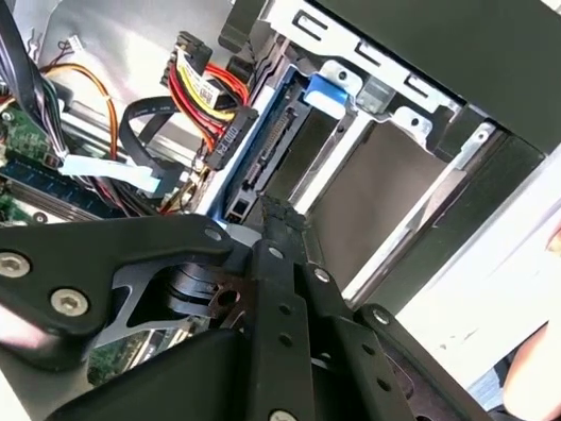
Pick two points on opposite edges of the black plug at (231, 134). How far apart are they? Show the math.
Actual span: about 2.5 cm
Opposite edges: (210, 169), (250, 107)
Apparent span = sqrt((250 - 210)^2 + (169 - 107)^2) = 74 px
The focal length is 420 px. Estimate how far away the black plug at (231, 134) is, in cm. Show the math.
Distance from the camera = focal length * actual span / apparent span = 420 * 2.5 / 74 = 14.2 cm
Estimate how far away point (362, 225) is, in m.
0.262
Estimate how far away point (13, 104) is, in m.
0.306
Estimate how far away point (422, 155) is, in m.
0.224
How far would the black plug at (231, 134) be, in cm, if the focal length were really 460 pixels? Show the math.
Distance from the camera = focal length * actual span / apparent span = 460 * 2.5 / 74 = 15.5 cm
